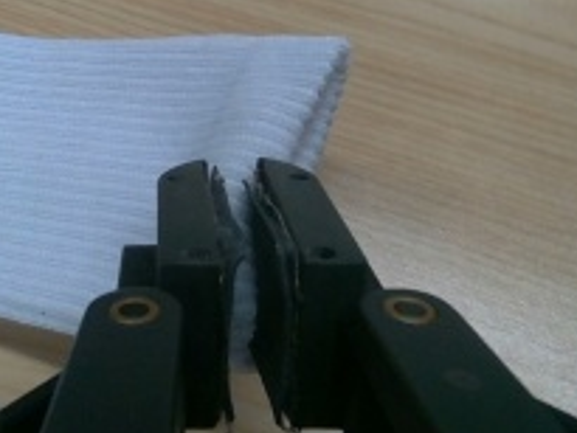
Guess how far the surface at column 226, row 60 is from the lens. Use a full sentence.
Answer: From the look of it, the surface at column 226, row 60 is 0.140 m from the camera.
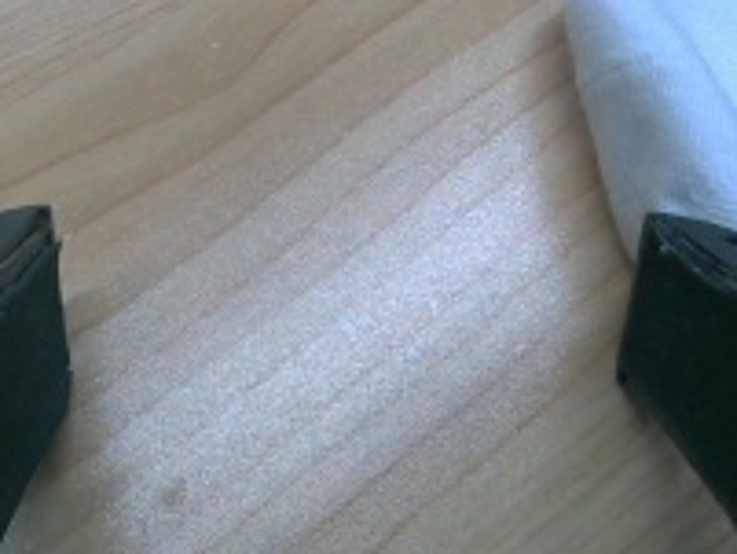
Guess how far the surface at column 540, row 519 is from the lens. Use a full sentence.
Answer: From the look of it, the surface at column 540, row 519 is 0.100 m from the camera.
